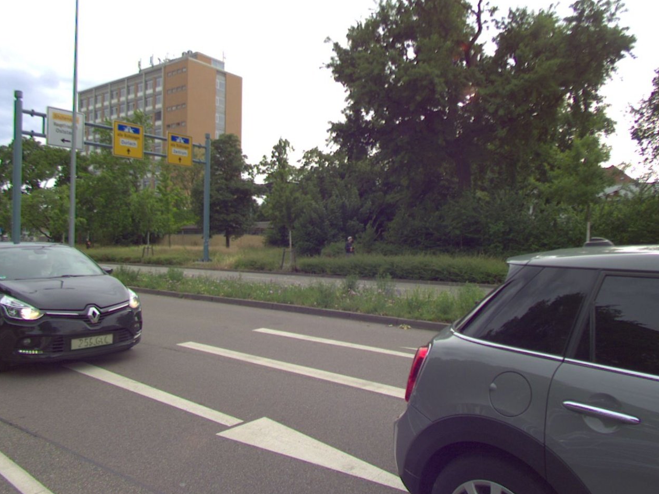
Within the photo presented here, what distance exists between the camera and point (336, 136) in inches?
1228

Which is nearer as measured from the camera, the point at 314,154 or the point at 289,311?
the point at 289,311

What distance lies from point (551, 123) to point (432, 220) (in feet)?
24.0

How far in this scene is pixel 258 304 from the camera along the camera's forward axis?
10809 mm

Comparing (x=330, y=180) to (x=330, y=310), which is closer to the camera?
(x=330, y=310)

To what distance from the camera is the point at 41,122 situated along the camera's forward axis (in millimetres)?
23570

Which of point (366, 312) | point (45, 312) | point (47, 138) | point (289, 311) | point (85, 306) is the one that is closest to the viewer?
point (45, 312)

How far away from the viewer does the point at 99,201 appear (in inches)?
2166

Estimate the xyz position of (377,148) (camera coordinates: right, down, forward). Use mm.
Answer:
(2667, -5391, 29412)

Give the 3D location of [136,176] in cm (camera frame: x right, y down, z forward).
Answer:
(-2192, -775, 5869)

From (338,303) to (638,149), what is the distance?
2054 centimetres

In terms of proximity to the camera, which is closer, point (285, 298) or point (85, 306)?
point (85, 306)

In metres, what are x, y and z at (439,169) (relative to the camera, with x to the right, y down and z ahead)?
(7.58, -5.24, 36.14)

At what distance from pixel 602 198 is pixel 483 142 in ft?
38.4

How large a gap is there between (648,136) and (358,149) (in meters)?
15.0

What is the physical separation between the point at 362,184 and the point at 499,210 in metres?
18.9

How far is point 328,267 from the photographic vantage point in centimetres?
2367

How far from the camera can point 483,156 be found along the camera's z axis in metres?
28.5

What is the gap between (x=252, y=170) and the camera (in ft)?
166

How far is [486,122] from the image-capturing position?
27881mm

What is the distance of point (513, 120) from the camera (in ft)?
85.4

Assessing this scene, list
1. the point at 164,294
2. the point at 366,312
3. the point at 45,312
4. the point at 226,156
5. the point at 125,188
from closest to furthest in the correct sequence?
the point at 45,312 → the point at 366,312 → the point at 164,294 → the point at 226,156 → the point at 125,188

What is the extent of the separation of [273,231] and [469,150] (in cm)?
3274
